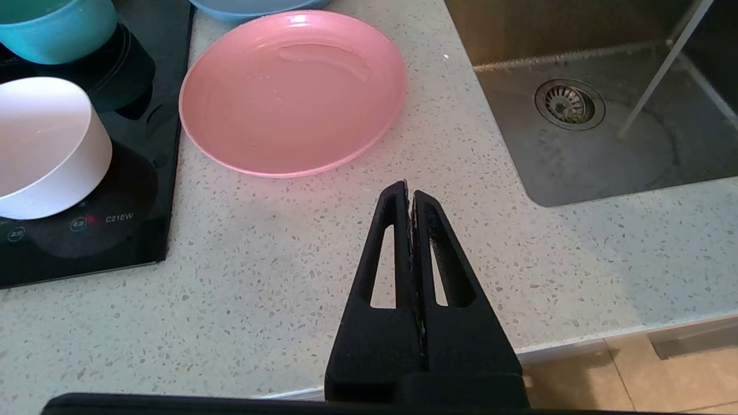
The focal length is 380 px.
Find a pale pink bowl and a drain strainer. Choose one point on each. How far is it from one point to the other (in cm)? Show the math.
Pale pink bowl: pixel (293, 93), depth ~ 35.9 cm
Drain strainer: pixel (569, 104), depth ~ 63.8 cm
Gap across the image ~ 42.1 cm
Depth gap = 63.8 - 35.9 = 27.9 cm
Total distance = sqrt(gap across the image**2 + depth gap**2) = sqrt(42.1**2 + 27.9**2) = 50.5 cm
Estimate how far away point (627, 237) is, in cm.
27.3
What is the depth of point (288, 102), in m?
0.353
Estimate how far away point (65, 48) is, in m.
0.372
